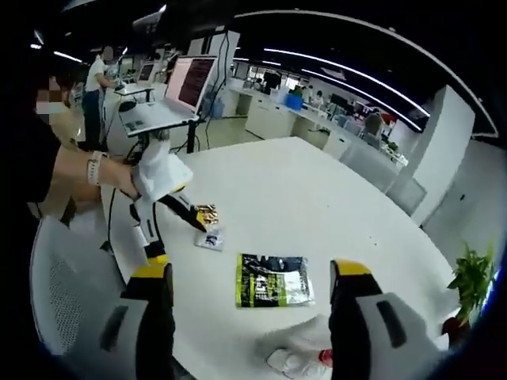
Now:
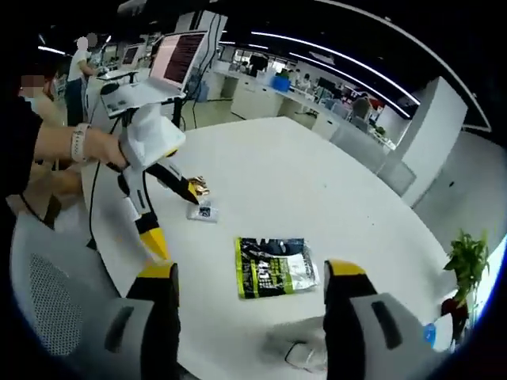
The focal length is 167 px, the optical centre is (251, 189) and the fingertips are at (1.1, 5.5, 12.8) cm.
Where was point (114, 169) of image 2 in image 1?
[128, 196]
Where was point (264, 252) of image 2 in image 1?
[263, 268]
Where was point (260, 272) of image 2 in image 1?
[257, 285]
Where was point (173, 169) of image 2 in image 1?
[182, 199]
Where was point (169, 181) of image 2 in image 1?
[179, 210]
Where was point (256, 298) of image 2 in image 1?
[252, 307]
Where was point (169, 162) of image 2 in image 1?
[178, 193]
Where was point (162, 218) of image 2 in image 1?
[170, 244]
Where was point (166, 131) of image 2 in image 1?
[174, 168]
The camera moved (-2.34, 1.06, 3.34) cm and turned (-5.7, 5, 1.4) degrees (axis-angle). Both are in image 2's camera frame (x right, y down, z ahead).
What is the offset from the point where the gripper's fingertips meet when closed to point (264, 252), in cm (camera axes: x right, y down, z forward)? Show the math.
In image 1: (263, 268)
Lens distortion: small
With the camera's turn undone = (263, 268) rotated by (5.7, -5, -1.4) degrees = (250, 248)
Shift in x = 250 - 264 = -14 px
Pixels from centre = 250 - 251 = -1 px
Depth = (focal length * move right - pixels from centre * move ahead) / shift = (167 * (-2.34) - (-1) * 3.34) / (-14) = (-390.78 - (-3.34)) / (-14) = -387.44 / (-14) = 27.7 cm
Right of the camera ~ 2.3 cm
Down from the camera ~ 11.2 cm
From the fingertips = (right, down, depth) - fingertips = (2.3, 11.2, 27.7) - (1.1, 5.5, 12.8) = (1.2, 5.7, 14.9) cm
If I closed now, would that point be between the fingertips? no
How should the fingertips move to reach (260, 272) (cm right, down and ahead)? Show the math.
In image 1: (257, 285)
Lens distortion: noticeable, but triangulation still works here
With the camera's turn undone = (257, 285) rotated by (5.7, -5, -1.4) degrees = (245, 264)
Shift in x = 245 - 260 = -15 px
Pixels from centre = 245 - 251 = -6 px
Depth = (focal length * move right - pixels from centre * move ahead) / shift = (167 * (-2.34) - (-6) * 3.34) / (-15) = (-390.78 - (-20.04)) / (-15) = -370.74 / (-15) = 24.7 cm
Right of the camera ~ 1.4 cm
Down from the camera ~ 13.6 cm
From the fingertips = (right, down, depth) - fingertips = (1.4, 13.6, 24.7) - (1.1, 5.5, 12.8) = (0.3, 8.1, 11.9) cm
If I closed now, would that point be between the fingertips? no
